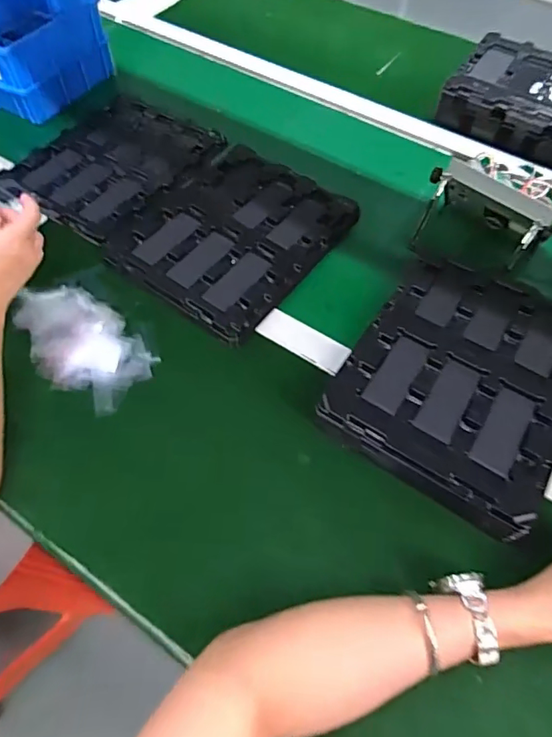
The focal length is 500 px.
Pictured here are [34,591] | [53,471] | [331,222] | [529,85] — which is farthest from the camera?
[34,591]

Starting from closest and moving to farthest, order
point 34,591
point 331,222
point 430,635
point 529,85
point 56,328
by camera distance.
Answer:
point 430,635
point 56,328
point 331,222
point 529,85
point 34,591

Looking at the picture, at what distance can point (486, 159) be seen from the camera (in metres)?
0.70

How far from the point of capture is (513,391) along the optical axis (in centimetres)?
50.5

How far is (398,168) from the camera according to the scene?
730 millimetres

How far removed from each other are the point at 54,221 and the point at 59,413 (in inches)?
11.51

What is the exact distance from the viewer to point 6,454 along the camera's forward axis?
0.50 metres

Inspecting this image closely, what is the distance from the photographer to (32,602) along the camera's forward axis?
896 millimetres

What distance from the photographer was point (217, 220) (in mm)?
652

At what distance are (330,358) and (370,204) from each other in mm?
274

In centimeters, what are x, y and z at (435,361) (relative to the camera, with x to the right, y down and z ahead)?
(17.1, -1.2, 53.0)

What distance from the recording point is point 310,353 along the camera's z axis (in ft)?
1.85

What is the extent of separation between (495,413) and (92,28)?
0.83 m

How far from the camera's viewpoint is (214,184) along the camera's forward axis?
68.7cm

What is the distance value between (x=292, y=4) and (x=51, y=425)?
36.22 inches

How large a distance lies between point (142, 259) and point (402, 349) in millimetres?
335

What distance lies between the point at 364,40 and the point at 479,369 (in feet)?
2.44

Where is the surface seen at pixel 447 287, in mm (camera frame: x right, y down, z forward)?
(203, -100, 578)

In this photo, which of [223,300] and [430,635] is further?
[223,300]

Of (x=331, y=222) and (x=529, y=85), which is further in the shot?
(x=529, y=85)

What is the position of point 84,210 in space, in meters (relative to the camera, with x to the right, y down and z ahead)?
(-0.259, -0.221, 0.671)

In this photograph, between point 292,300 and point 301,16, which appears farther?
point 301,16

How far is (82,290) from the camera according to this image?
1.988 feet
